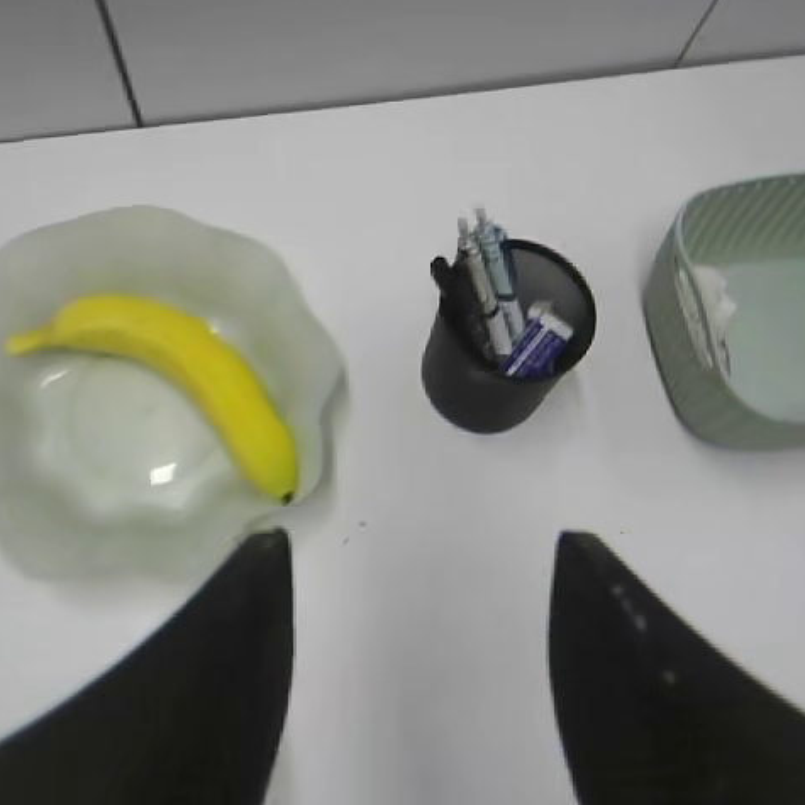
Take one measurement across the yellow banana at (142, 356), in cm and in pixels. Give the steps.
Real size ≈ 16.0 cm
Edge pixels: (60, 310), (294, 441)
Apparent size = √((294 - 60)² + (441 - 310)²) = 268 px
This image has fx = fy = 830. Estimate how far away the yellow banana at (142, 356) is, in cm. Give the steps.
Depth = focal length · real size / apparent size = 830 · 16.0 / 268 = 49.6 cm
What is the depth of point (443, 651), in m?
0.467
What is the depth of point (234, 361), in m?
0.479
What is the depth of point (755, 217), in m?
0.527
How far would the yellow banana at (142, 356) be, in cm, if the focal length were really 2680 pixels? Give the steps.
Depth = focal length · real size / apparent size = 2680 · 16.0 / 268 = 160.0 cm
